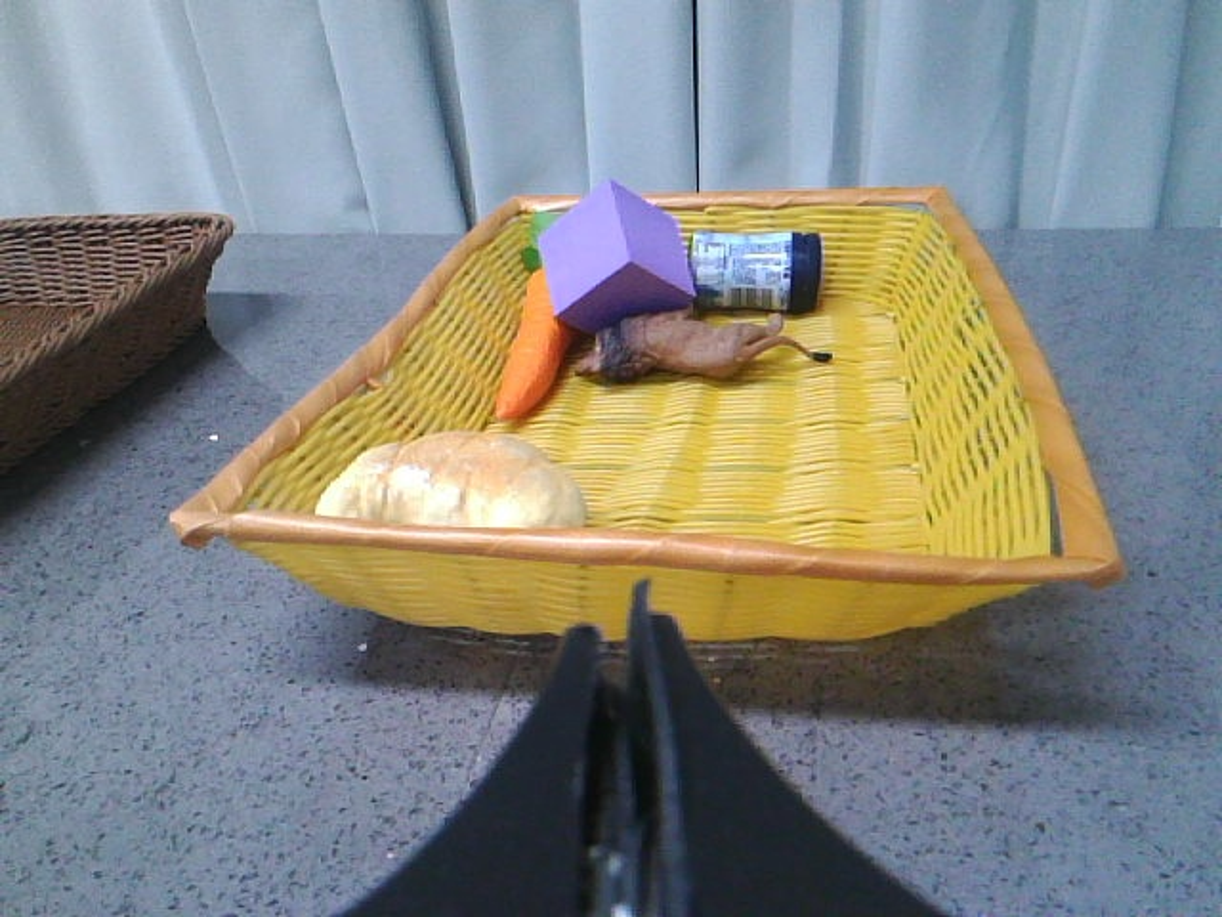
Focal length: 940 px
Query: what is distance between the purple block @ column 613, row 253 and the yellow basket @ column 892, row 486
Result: ~7.4 inches.
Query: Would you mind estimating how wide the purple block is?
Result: ~3.1 inches.
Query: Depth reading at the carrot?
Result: ~19.9 inches.
